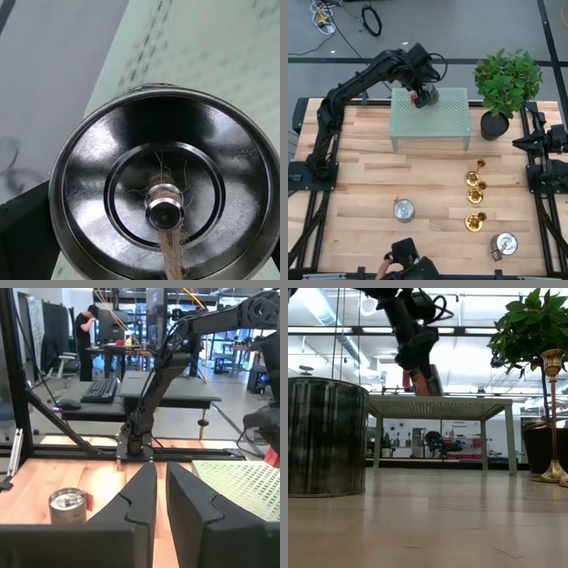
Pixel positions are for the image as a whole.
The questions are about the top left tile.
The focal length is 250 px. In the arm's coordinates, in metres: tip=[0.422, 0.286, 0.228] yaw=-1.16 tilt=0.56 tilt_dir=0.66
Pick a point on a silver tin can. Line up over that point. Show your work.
Silver tin can: pixel (167, 183)
Going straight down, the gripper lands at: (162, 186)
Gap right in the picture ≈ 0.004 m
Gap up in the picture ≈ 0.001 m
Picture right, in the arm's axes = (cos(yaw), sin(yaw)) = (cos(-1.16), sin(-1.16)) = (0.399, -0.917)
Picture up, in the arm's axes = (-sin(yaw), cos(yaw)) = (0.917, 0.399)
Move = gap right × picture right + gap up × picture up = 0.004 × (0.399, -0.917) + 0.001 × (0.917, 0.399) = (0.003, -0.003) m
Goal = tip + move = (0.422, 0.286) + (0.003, -0.003) = (0.425, 0.283) m
Length of the move = √(0.003² + (-0.003)²) = 0.004 m
Lined up before moving (within 0.02 m)? 0.004 < 0.02, so yes
